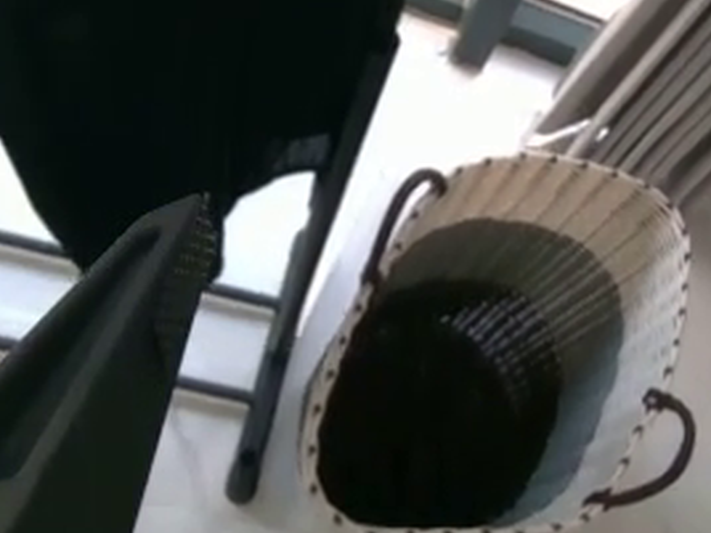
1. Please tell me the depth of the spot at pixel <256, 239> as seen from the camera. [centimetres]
Approximately 130.1cm.
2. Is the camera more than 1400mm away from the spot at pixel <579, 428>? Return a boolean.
False
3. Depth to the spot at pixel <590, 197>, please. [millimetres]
The camera is 1011mm from the spot at pixel <590, 197>.
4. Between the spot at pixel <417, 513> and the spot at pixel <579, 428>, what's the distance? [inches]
Roughly 10.3in.
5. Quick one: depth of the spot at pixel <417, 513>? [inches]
Maybe 45.9in.
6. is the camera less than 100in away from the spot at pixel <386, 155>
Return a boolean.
True
